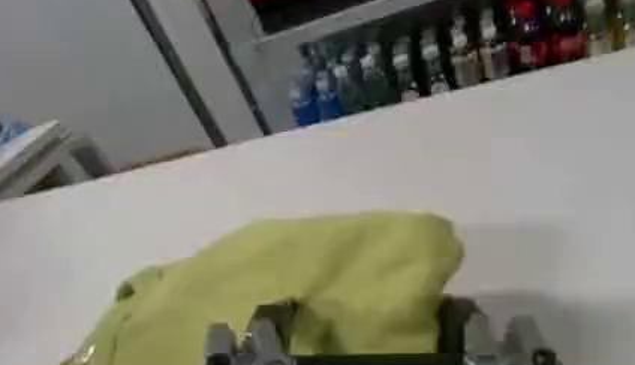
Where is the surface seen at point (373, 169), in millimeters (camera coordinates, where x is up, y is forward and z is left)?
(10, 403, -46)

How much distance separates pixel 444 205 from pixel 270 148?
0.796ft

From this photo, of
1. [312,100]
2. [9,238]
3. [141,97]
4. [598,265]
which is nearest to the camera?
[598,265]

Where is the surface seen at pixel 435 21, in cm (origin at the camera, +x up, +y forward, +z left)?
(42.6, 131.7, -31.4)

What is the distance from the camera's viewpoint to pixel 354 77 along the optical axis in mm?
1258

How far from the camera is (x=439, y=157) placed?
378mm

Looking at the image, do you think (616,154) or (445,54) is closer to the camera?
(616,154)

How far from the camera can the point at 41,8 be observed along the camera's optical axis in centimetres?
212.9

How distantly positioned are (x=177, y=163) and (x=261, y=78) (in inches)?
30.01

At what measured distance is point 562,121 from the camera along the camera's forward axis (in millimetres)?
349

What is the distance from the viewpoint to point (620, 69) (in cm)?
37.4

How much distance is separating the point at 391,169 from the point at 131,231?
0.885ft

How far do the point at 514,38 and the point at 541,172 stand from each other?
35.43 inches

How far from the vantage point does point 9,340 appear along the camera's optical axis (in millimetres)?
417

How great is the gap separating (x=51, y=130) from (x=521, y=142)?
3.406ft

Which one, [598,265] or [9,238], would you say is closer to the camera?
[598,265]

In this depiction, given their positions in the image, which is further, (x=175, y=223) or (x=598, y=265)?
(x=175, y=223)

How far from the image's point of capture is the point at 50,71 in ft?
7.561

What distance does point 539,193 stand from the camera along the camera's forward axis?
29.7 cm

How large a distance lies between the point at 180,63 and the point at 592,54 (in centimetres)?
155.9

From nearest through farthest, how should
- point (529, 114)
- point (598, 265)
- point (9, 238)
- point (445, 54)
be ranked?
point (598, 265)
point (529, 114)
point (9, 238)
point (445, 54)

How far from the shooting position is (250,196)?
1.479 feet

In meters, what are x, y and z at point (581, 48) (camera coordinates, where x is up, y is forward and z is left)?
(0.296, 1.064, -0.584)
